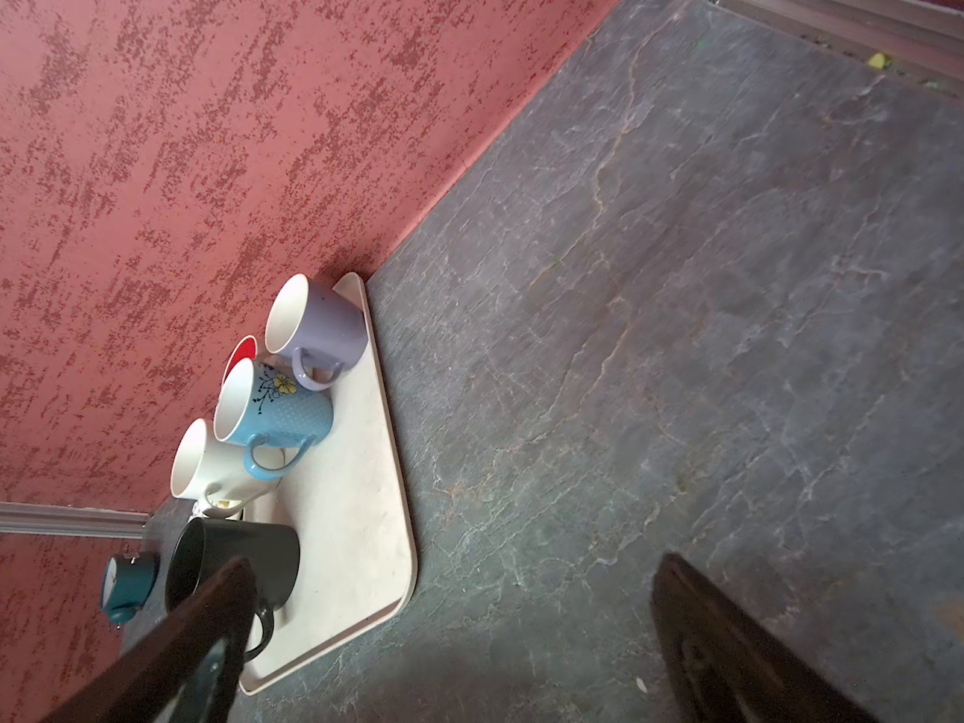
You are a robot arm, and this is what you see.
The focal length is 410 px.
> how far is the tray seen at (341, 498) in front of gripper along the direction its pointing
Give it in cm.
Estimated 24.7 centimeters.
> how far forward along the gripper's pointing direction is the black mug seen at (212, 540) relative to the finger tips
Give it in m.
0.203 meters from the fingertips.
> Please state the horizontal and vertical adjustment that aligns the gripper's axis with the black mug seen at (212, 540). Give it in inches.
It's 8.5 inches to the left and 9.0 inches down in the gripper's frame.
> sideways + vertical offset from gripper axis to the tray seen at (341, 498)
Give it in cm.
The sideways and vertical offset from the gripper's axis to the tray seen at (341, 498) is 10.6 centimeters to the left and 22.6 centimeters down.
